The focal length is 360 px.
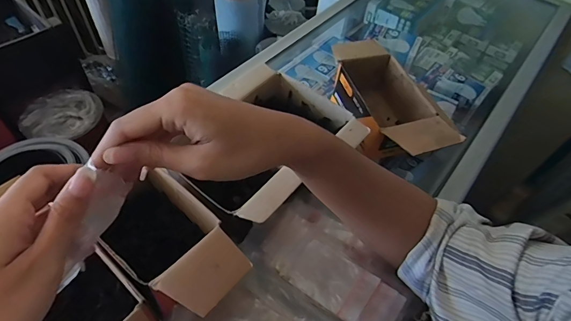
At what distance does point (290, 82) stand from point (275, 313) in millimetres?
272

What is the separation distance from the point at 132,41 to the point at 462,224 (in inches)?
48.72

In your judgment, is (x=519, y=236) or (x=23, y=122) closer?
(x=519, y=236)

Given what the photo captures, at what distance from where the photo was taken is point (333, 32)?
894 mm

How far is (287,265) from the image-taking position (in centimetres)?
35.8

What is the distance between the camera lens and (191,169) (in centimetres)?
21.5

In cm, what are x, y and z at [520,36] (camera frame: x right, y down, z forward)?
(59.5, -31.5, 90.4)

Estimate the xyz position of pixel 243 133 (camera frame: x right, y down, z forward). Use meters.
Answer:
(-0.025, -0.016, 0.210)

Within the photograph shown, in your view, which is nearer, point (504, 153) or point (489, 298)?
point (489, 298)

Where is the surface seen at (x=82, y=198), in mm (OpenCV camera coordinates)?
(-111, 21, 195)

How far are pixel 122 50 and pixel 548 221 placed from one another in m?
1.471

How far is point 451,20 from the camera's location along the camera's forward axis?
938mm

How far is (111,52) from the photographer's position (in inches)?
50.32

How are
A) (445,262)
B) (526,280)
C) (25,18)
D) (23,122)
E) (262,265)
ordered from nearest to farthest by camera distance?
(526,280) → (445,262) → (262,265) → (23,122) → (25,18)

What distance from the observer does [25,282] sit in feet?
0.579

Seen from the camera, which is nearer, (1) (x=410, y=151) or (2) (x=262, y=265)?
(2) (x=262, y=265)

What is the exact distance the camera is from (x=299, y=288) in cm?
34.4

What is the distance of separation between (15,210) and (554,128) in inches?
46.78

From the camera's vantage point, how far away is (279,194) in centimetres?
34.3

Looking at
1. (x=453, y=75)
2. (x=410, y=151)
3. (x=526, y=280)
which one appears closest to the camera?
(x=526, y=280)

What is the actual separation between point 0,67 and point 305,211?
1.509 metres

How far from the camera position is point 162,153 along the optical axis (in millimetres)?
213

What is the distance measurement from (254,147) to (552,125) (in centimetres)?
107.1
